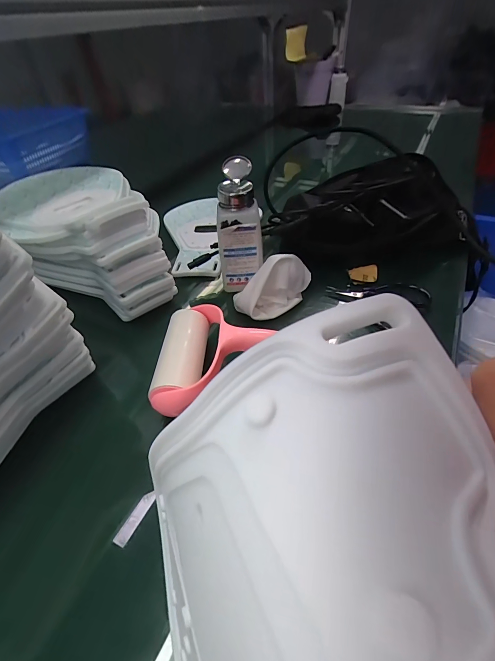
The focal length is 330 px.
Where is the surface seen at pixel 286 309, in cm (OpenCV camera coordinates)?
(4.8, -2.6, 40.1)

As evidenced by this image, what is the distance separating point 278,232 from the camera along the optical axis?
1.377 ft

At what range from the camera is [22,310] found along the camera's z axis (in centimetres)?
24.4

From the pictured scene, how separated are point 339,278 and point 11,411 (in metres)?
0.39

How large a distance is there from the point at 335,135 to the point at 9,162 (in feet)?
3.17

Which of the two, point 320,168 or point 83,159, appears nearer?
point 83,159

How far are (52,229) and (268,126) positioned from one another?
0.92m

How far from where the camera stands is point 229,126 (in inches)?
46.95

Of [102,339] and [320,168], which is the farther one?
[320,168]

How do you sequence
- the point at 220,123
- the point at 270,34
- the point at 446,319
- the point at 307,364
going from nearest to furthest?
the point at 307,364, the point at 446,319, the point at 270,34, the point at 220,123

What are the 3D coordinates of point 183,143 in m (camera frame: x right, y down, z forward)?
(-0.294, -0.858, 1.502)

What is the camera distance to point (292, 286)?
0.39 metres

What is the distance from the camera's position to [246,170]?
14.33 inches

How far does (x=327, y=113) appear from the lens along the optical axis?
1.01 meters

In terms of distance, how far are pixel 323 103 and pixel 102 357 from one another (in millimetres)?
1041

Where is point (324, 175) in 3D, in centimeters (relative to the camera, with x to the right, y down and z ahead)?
(31.9, -64.5, 135.9)

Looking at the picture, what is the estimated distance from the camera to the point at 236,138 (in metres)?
1.23

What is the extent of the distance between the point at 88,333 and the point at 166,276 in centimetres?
17.8

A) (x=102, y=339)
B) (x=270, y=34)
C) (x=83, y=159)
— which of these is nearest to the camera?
(x=102, y=339)

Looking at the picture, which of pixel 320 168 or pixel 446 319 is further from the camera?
pixel 320 168

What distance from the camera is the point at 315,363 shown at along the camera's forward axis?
0.08 meters

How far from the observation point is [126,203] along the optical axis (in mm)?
326

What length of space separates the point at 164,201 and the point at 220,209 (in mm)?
1718
